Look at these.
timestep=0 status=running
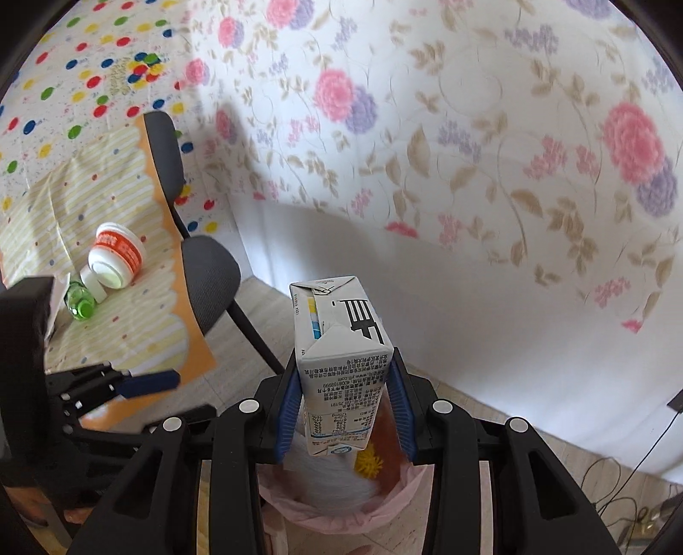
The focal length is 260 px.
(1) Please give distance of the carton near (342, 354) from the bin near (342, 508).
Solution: 0.33 meters or so.
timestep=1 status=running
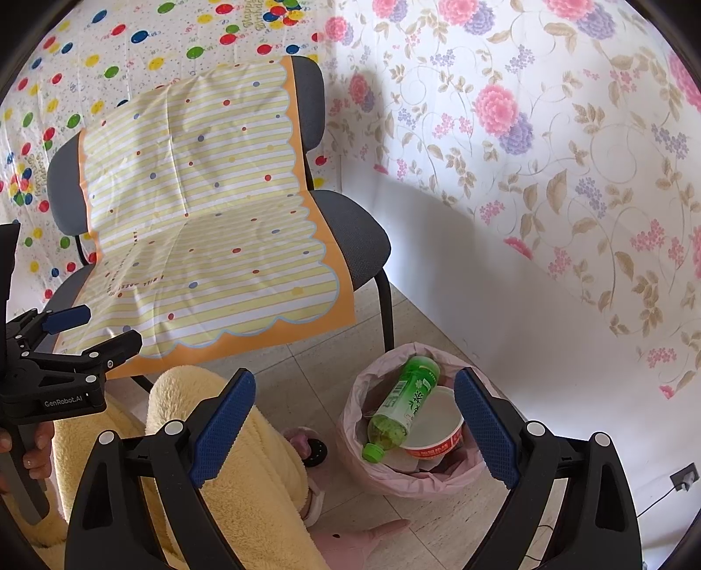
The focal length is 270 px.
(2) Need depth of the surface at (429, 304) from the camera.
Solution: Roughly 0.88 meters from the viewpoint.
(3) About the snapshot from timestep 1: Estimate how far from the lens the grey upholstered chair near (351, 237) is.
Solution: It's roughly 0.42 meters from the lens.
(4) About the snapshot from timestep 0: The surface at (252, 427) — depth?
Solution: About 0.07 meters.
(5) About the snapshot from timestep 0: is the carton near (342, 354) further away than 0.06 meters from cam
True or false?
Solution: True
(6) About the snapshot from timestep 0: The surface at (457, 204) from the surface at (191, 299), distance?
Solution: approx 0.43 meters
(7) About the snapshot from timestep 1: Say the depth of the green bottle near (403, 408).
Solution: Roughly 0.40 meters from the viewpoint.
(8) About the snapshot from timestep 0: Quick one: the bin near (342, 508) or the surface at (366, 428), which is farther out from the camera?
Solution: The bin near (342, 508), by depth.
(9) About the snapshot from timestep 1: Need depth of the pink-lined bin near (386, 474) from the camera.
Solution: Roughly 0.35 meters.
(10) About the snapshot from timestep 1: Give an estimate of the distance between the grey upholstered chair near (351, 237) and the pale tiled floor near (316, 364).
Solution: I get 0.50 meters.
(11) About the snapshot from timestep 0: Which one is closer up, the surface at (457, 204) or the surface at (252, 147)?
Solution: The closer one is the surface at (457, 204).
